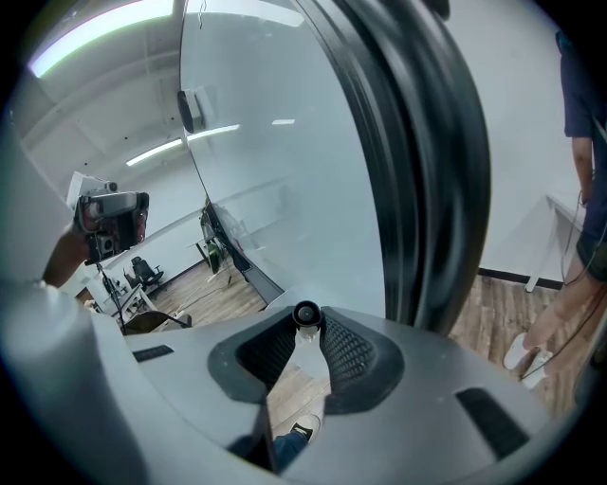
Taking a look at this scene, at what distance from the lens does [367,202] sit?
6.2cm

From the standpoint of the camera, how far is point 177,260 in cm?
318.7

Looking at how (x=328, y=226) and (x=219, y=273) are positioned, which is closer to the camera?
(x=328, y=226)

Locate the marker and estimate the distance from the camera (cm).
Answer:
(305, 314), 9.5 cm

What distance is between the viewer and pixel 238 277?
7.627ft

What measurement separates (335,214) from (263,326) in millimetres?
77

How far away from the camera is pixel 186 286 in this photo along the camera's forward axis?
2586 mm

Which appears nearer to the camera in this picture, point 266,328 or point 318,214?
point 266,328

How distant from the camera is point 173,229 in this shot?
305.8 cm

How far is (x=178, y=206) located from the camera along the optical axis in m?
3.069

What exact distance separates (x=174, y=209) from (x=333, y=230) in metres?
4.682

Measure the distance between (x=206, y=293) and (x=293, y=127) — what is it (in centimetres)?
294.3

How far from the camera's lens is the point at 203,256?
3.096m

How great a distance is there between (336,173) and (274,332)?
94 mm

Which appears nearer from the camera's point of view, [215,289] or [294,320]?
[294,320]

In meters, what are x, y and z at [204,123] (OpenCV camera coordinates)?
(-0.211, -0.241, 0.210)

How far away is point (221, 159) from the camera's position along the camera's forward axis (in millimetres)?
215

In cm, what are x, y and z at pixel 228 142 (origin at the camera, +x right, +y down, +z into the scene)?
(-10.6, -13.1, 15.8)
